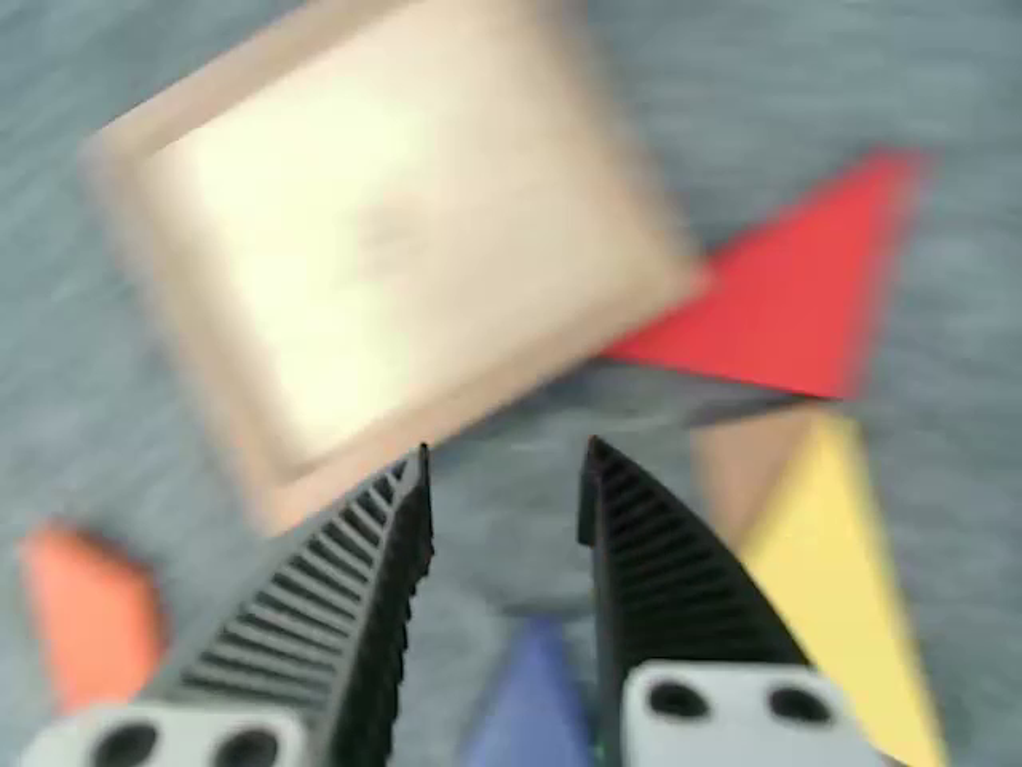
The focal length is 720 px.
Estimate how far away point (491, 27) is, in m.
0.200
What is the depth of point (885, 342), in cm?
19.2
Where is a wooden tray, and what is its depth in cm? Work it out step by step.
Position in the image: (392, 211)
Edge pixels: (175, 334), (599, 96)
Apparent span = √((599 − 175)² + (334 − 96)²) = 486 px
True span ≈ 13.5 cm
Distance from the camera = focal length × true span ÷ apparent span = 720 × 13.5 ÷ 486 = 20.0 cm
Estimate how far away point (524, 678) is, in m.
0.188
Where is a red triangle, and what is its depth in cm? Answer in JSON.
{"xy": [783, 320], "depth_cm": 18.7}
